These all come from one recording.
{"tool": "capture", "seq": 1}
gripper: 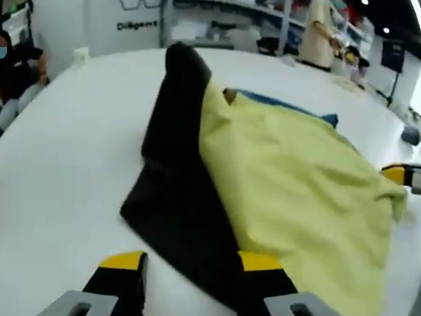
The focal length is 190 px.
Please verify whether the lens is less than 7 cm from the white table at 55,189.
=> no
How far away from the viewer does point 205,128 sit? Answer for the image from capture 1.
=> The camera sees point 205,128 at a depth of 15.6 cm.
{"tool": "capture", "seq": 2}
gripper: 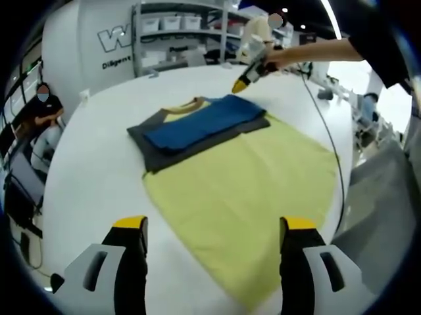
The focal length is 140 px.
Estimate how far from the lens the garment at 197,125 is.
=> Measured from the camera, the garment at 197,125 is 30.0 cm away.
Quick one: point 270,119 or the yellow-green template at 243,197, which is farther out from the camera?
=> Between the yellow-green template at 243,197 and point 270,119, the greater distance from the camera belongs to point 270,119.
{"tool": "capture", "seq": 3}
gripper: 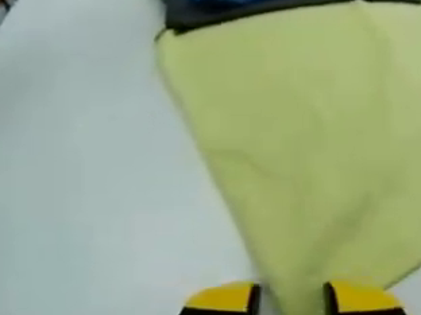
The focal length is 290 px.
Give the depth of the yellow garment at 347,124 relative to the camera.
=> The camera's distance to the yellow garment at 347,124 comes out to 16.4 cm.
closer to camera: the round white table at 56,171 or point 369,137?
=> Comparing the round white table at 56,171 with point 369,137, the nearer to the camera is point 369,137.
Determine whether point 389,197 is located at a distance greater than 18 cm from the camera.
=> no
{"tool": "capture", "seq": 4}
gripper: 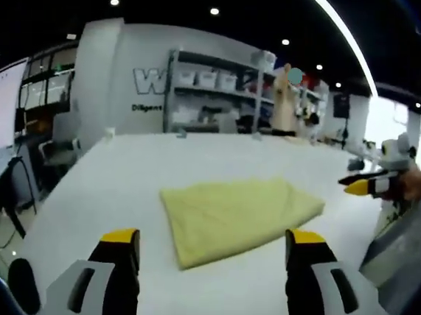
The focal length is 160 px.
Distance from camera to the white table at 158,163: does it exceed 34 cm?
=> yes
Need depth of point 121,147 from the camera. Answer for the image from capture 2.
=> The z-distance from the camera to point 121,147 is 25.6 cm.
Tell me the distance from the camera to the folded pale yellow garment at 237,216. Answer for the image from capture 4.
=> The scene depth at the folded pale yellow garment at 237,216 is 29.8 cm.
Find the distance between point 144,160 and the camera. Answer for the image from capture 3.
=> The z-distance from the camera to point 144,160 is 17.7 cm.
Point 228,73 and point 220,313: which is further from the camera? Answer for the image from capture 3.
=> Between point 228,73 and point 220,313, the more distant from the lens is point 228,73.
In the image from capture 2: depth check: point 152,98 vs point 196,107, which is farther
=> Between point 152,98 and point 196,107, the one lying at greater depth is point 152,98.
